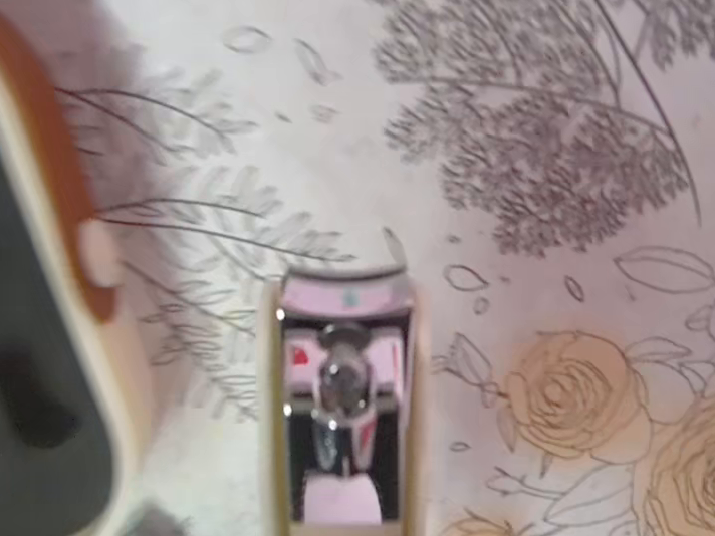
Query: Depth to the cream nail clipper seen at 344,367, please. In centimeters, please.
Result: About 8.2 centimeters
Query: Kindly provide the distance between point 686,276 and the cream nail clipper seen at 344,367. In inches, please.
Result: About 3.5 inches
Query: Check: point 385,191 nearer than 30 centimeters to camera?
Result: Yes
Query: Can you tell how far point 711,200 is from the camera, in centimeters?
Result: About 13.4 centimeters
